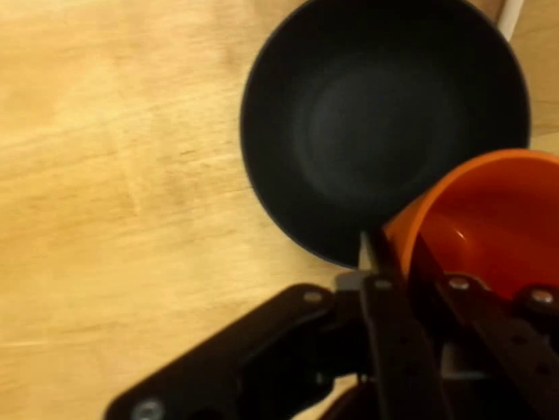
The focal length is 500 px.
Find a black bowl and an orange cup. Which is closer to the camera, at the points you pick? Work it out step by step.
Black bowl: pixel (387, 93), depth ≈ 35.0 cm
Orange cup: pixel (520, 222), depth ≈ 19.5 cm
Compare the depths: 19.5 < 35.0
Answer: orange cup
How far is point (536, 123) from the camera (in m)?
0.353
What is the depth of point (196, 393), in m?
0.088
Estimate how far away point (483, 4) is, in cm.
34.1
